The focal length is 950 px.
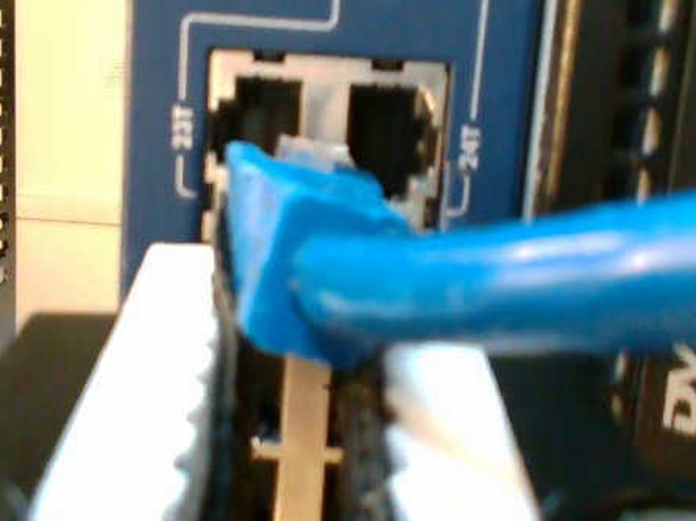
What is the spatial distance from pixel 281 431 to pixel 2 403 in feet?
0.132

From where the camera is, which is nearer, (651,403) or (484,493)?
(484,493)

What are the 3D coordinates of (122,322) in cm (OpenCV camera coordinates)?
(-2.2, 0.6, 9.0)

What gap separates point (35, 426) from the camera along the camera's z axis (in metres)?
0.075

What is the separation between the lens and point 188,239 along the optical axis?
10.8 cm

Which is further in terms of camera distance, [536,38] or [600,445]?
[536,38]

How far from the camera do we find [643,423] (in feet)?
0.330

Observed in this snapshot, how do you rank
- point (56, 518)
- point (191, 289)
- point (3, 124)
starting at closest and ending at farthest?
point (56, 518), point (191, 289), point (3, 124)

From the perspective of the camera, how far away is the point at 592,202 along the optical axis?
0.097 meters

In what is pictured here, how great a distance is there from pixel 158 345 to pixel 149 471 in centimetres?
1.8

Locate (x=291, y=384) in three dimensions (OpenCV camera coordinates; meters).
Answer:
(-0.007, 0.014, 0.109)

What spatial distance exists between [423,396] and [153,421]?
0.023m

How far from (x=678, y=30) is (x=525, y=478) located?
48 millimetres

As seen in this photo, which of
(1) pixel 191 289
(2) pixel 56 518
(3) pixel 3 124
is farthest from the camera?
(3) pixel 3 124

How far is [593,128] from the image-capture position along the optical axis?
9.6 cm

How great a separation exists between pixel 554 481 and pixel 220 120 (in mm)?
56

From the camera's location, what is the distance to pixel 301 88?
0.348ft

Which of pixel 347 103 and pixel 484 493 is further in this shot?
pixel 347 103

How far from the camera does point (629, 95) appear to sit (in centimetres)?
9.5

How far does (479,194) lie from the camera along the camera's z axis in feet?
0.354

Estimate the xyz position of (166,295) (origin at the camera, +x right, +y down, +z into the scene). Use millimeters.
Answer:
(-18, 4, 96)

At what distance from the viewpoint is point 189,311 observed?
0.306 ft
